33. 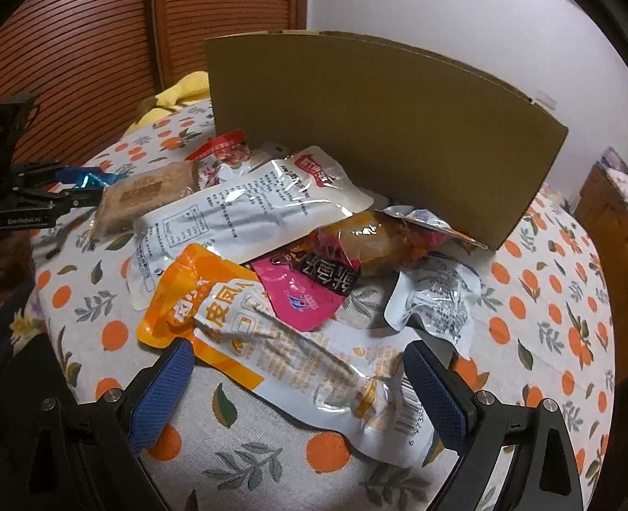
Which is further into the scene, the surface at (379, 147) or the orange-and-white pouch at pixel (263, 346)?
The surface at (379, 147).

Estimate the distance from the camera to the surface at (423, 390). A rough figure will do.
9 centimeters.

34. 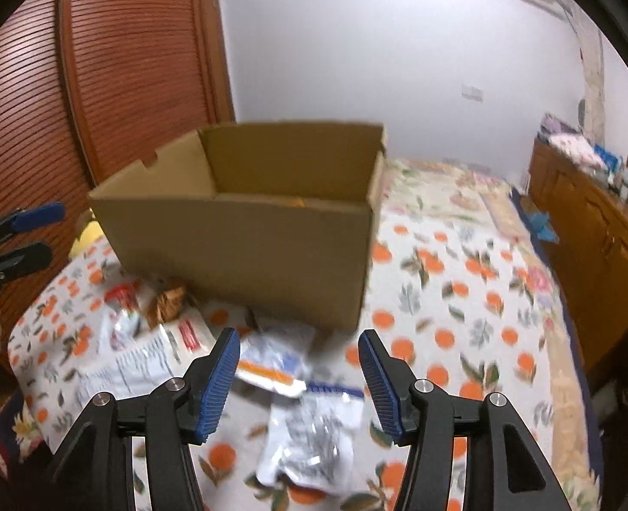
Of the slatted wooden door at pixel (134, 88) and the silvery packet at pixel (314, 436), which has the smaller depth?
The silvery packet.

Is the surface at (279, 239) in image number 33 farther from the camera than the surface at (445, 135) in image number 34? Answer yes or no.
No.

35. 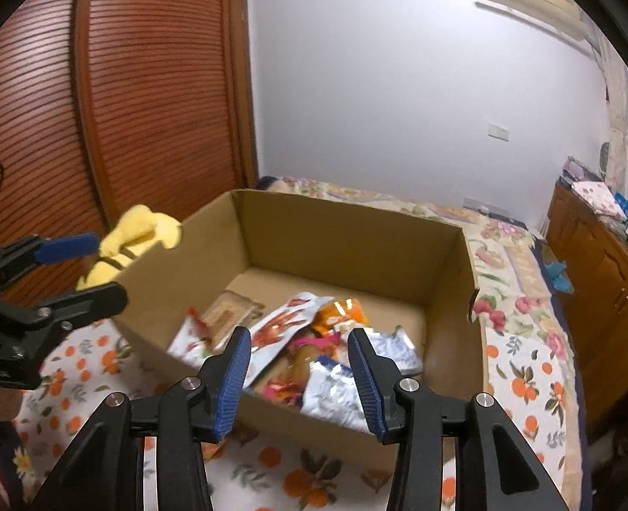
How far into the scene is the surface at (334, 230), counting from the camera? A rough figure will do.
33 centimeters.

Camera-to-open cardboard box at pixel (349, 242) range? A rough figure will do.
33 centimeters.

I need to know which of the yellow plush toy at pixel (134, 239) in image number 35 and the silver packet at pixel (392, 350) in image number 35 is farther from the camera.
The yellow plush toy.

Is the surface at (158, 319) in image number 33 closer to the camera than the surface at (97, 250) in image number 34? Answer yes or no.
Yes.

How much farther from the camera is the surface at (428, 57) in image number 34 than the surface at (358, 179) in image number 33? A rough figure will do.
113 centimeters.

